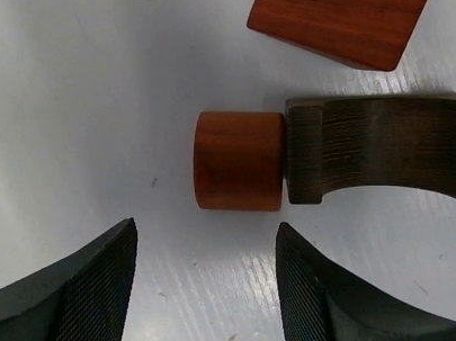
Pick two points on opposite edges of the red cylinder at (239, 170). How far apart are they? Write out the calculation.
Real size ≈ 3.4 cm
Opposite edges: (239, 111), (239, 209)
Size in pixels = 209 - 111 = 98 px
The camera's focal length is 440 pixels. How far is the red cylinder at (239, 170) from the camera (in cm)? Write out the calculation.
Depth = focal length * real size / size in pixels = 440 * 3.4 / 98 = 15.3 cm
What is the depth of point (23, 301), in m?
0.082
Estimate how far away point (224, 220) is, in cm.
16.8
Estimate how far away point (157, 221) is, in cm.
17.1
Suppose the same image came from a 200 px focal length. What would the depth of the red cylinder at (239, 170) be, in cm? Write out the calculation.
Depth = focal length * real size / size in pixels = 200 * 3.4 / 98 = 6.9 cm
